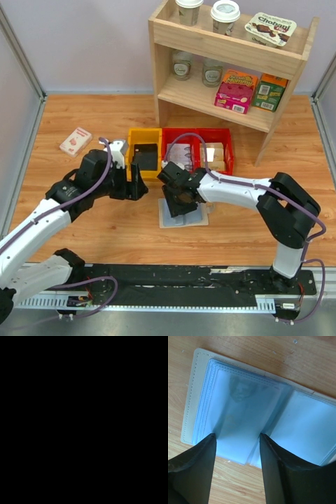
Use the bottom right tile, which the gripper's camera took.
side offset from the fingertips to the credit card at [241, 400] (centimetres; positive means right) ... 0.9
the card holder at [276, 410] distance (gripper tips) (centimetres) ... 5.0
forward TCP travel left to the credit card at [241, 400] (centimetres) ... 1.4
